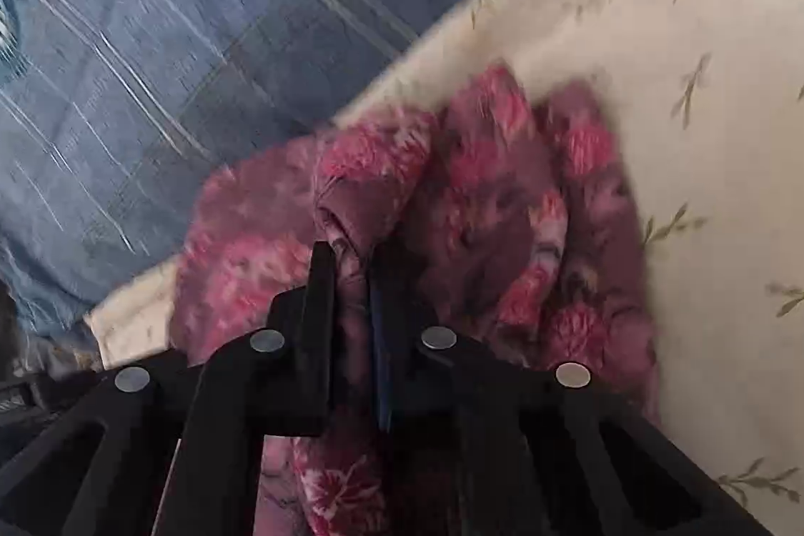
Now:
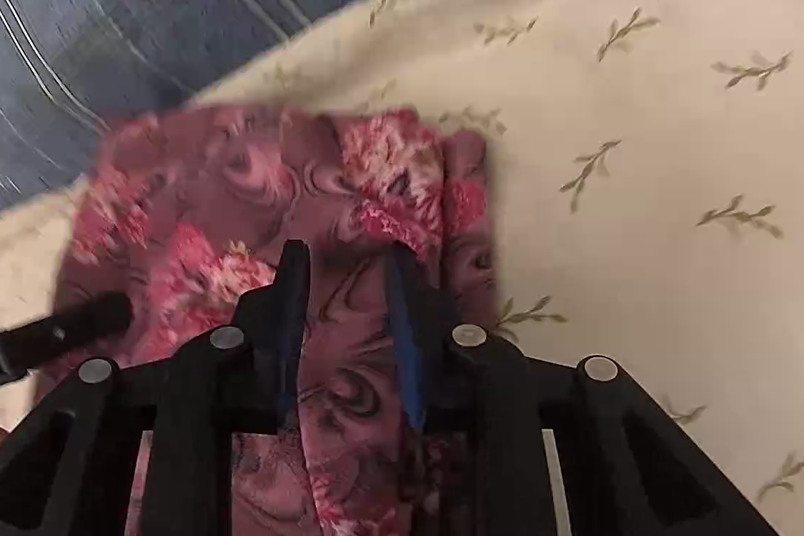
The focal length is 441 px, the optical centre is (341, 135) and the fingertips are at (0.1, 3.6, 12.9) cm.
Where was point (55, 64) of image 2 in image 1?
[182, 118]
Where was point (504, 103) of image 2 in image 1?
[607, 61]
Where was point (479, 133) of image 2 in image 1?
[587, 82]
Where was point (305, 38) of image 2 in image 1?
[416, 51]
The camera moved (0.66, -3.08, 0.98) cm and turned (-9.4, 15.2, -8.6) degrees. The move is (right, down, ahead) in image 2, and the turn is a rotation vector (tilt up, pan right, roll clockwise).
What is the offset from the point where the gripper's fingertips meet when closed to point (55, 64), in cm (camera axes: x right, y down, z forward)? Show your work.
Same point in image 1: (182, 118)
Lens distortion: too large to triangulate
Depth ≈ 22.4 cm
Right of the camera ≈ -17.3 cm
Down from the camera ≈ -4.3 cm
From the fingertips = (right, down, depth) − fingertips = (-17.3, -4.3, 22.4) − (0.1, 3.6, 12.9) = (-17.4, -7.9, 9.5) cm
If I closed now, would that point be between the fingertips? no
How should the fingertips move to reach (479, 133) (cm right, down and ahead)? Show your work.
Same point in image 1: (587, 82)
Lens distortion: significant, but it mostly cancels in the depth
With the camera's turn undone = (587, 82) rotated by (9.4, -15.2, 8.6) degrees = (465, 43)
Parallax in y = 43 − 133 = -90 px
Pixels from centre = 43 − 135 = -92 px
Depth = (focal length × move down − pixels from centre × move ahead) ÷ parallax = (441 × (-3.08) − (-92) × 0.98) ÷ (-90) = (-1358.28 − (-90.16)) ÷ (-90) = -1268.12 ÷ (-90) = 14.1 cm
Right of the camera ≈ 4.6 cm
Down from the camera ≈ -0.1 cm
From the fingertips = (right, down, depth) − fingertips = (4.6, -0.1, 14.1) − (0.1, 3.6, 12.9) = (4.5, -3.7, 1.2) cm
If I closed now, would that point be between the fingertips? no
